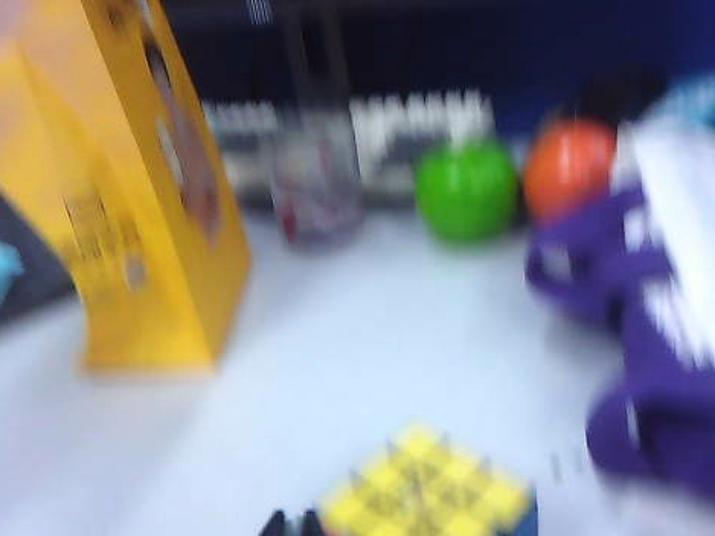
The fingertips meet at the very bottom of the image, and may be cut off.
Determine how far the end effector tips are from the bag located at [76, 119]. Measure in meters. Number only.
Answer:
0.325
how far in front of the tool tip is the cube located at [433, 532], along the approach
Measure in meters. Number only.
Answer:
0.089
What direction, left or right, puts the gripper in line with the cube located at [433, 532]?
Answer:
right
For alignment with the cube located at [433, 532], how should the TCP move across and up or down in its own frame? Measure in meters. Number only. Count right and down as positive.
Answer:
[0.033, 0.121]
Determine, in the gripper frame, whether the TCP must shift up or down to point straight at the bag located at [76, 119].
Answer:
down
